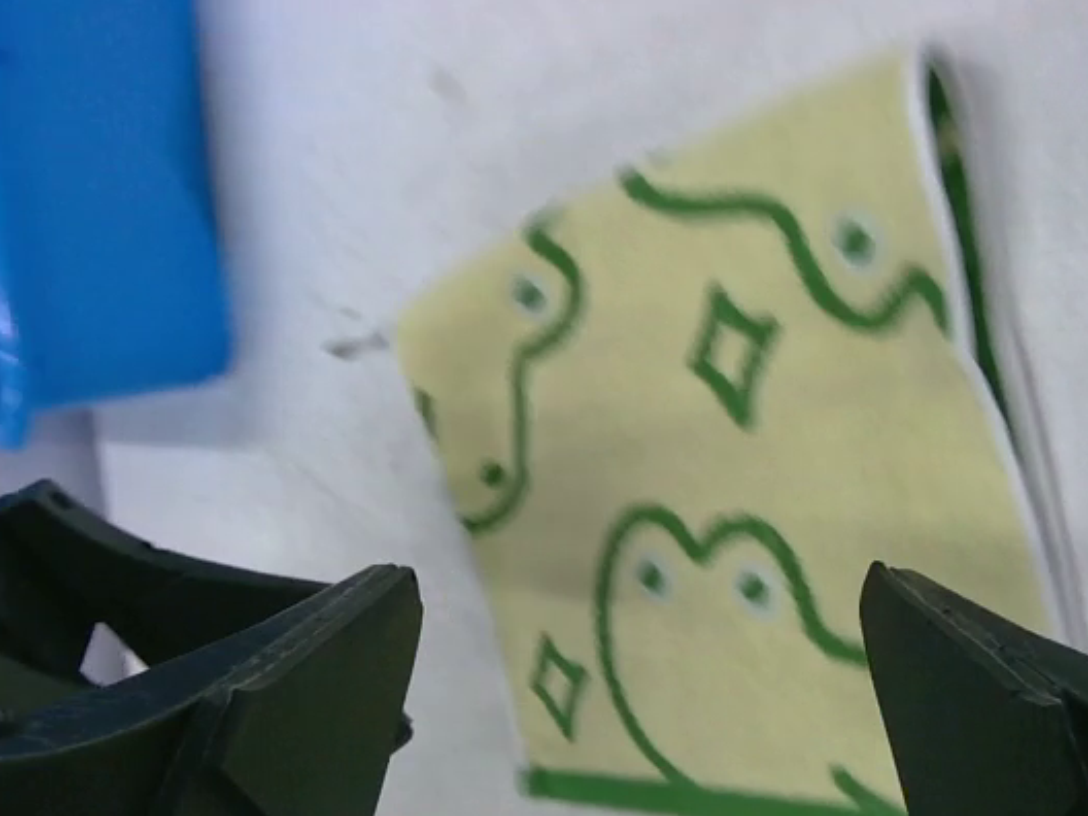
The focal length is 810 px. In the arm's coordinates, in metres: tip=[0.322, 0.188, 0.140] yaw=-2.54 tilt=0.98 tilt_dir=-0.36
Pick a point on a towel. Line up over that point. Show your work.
Towel: at (728, 474)
Where the gripper would land: (914, 493)
Gap right in the image ≈ -0.070 m
Gap up in the image ≈ 0.001 m
Image right, in the arm's axes = (cos(yaw), sin(yaw)) = (cos(-2.54), sin(-2.54)) = (-0.824, -0.566)
Image up, in the arm's axes = (-sin(yaw), cos(yaw)) = (0.566, -0.824)
Move = gap right × image right + gap up × image up = -0.070 × (-0.824, -0.566) + 0.001 × (0.566, -0.824) = (0.058, 0.039) m
Target = tip + move = (0.322, 0.188) + (0.058, 0.039) = (0.380, 0.227) m
Distance to move = √(0.058² + 0.039²) = 0.070 m
Already lined up (within 0.02 m)? 0.070 ≥ 0.02, so no
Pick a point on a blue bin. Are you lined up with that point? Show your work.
Blue bin: at (89, 188)
Where the gripper would land: (914, 493)
Gap right in the image ≈ -0.408 m
Gap up in the image ≈ 0.133 m
Image right, in the arm's axes = (cos(yaw), sin(yaw)) = (cos(-2.54), sin(-2.54)) = (-0.824, -0.566)
Image up, in the arm's axes = (-sin(yaw), cos(yaw)) = (0.566, -0.824)
Move = gap right × image right + gap up × image up = -0.408 × (-0.824, -0.566) + 0.133 × (0.566, -0.824) = (0.411, 0.121) m
Target = tip + move = (0.322, 0.188) + (0.411, 0.121) = (0.733, 0.309) m
Distance to move = √(0.411² + 0.121²) = 0.428 m
Lined up (within 0.02 m)? 0.428 ≥ 0.02, so no
